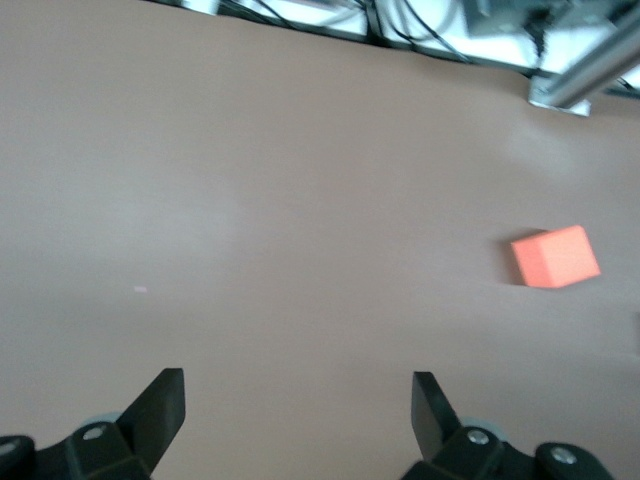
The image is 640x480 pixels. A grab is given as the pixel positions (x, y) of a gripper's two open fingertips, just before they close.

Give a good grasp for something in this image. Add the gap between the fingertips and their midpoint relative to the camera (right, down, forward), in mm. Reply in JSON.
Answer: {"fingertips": [[550, 291], [559, 223]], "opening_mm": 89, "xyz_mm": [302, 17, 500]}

